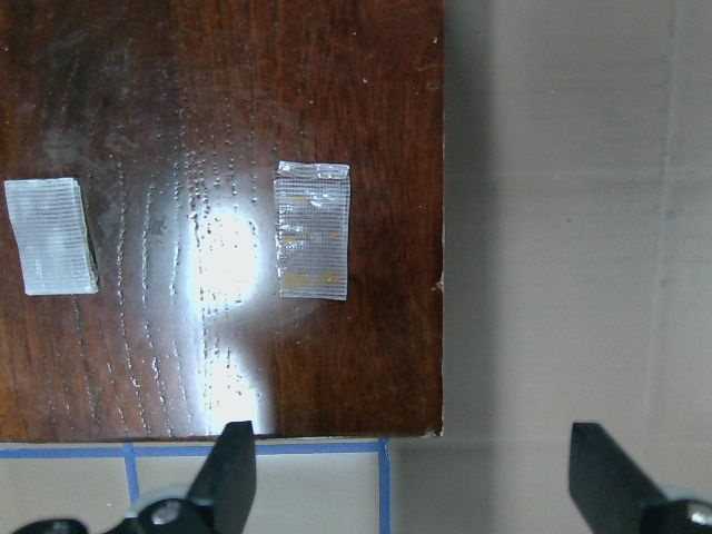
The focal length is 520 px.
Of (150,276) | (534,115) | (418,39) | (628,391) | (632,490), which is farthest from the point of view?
(628,391)

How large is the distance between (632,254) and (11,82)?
43.9cm

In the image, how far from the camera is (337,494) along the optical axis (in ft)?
1.598

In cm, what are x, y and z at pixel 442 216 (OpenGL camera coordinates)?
(3.3, 2.2, -22.6)

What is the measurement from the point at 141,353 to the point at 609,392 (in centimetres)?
40.5

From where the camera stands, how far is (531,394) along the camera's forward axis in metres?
0.465

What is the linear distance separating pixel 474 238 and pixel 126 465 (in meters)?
0.379

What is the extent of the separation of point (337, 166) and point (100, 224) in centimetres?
10.8

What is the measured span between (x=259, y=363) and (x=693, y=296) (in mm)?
395

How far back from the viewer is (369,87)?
21.6cm

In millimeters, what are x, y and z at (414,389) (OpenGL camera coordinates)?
(23, -58, -244)

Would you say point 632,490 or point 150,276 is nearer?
point 632,490

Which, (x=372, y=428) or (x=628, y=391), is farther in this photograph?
(x=628, y=391)

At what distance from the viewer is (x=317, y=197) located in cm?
22.5

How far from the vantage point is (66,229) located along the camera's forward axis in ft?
0.749

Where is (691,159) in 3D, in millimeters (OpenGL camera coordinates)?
(266, 87, -423)

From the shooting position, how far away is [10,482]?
488 mm

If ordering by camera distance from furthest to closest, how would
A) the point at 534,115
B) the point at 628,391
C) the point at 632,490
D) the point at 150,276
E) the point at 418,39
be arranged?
the point at 628,391 > the point at 534,115 > the point at 150,276 > the point at 418,39 > the point at 632,490

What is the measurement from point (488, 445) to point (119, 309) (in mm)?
359

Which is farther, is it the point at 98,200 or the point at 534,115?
the point at 534,115

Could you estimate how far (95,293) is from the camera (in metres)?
0.235

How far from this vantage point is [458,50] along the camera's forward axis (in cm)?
40.2

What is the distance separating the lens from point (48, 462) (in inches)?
19.01
